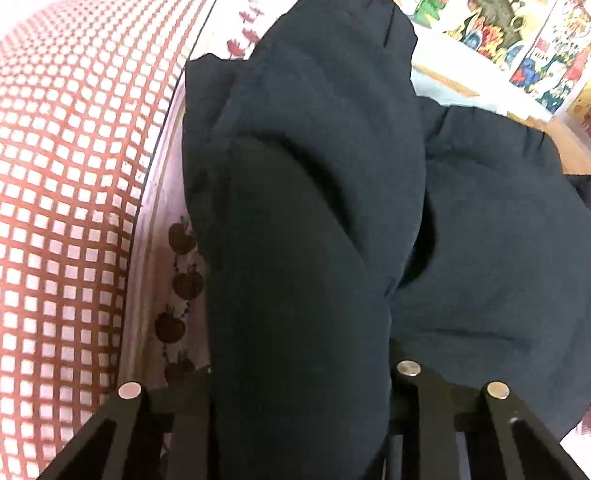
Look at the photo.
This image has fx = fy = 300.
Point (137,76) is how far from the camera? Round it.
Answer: about 5 inches
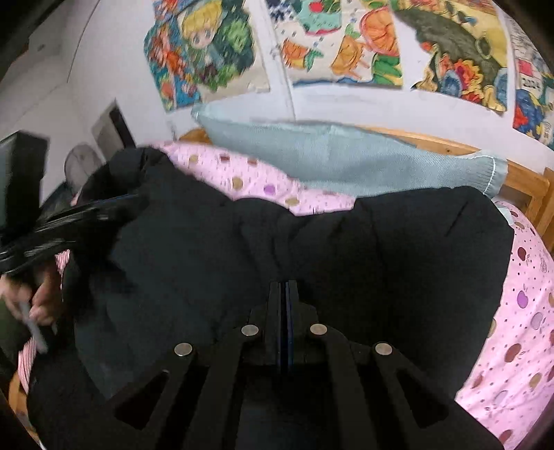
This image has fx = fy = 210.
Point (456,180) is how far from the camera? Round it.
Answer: about 10 inches
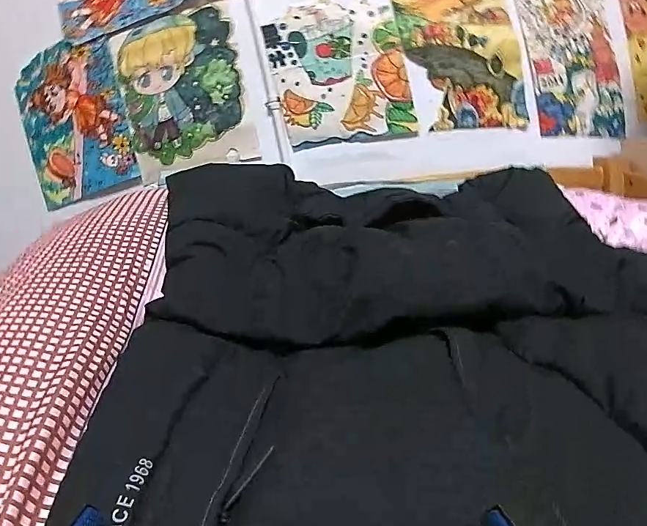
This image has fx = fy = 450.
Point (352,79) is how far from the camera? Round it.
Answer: about 34 inches
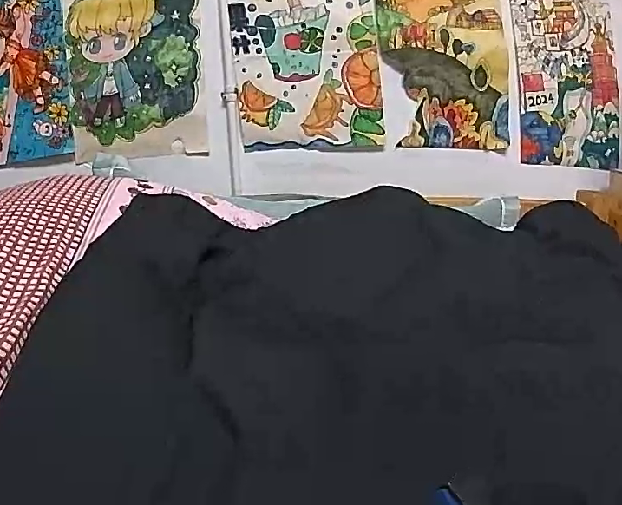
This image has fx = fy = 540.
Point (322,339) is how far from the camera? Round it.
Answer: about 11 inches
